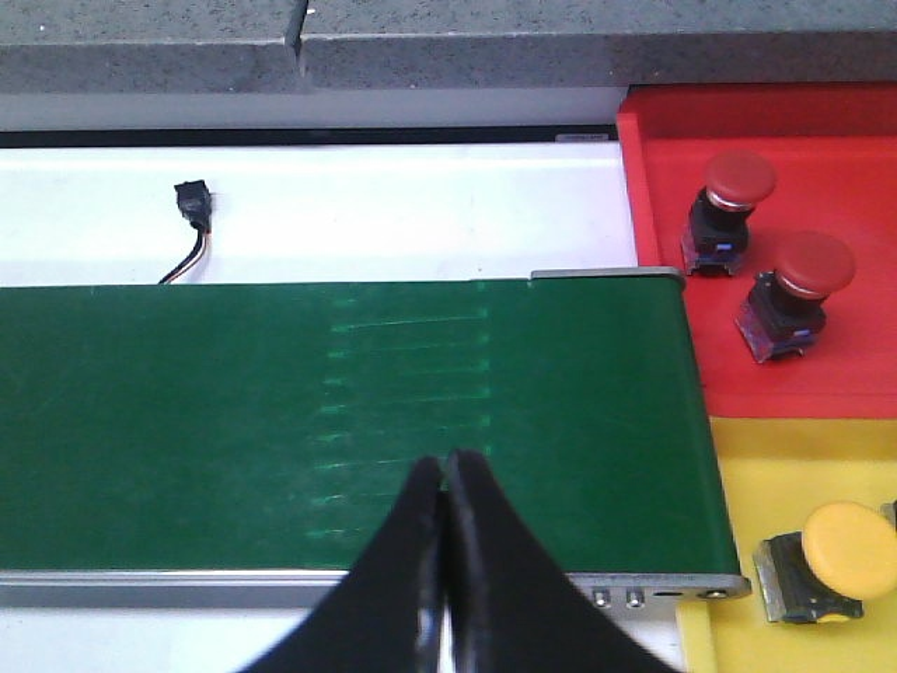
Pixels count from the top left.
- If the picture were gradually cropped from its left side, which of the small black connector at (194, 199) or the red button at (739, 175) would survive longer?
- the red button
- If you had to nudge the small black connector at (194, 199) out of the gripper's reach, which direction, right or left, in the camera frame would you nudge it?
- left
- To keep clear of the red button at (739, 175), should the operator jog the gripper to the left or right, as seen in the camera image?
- left
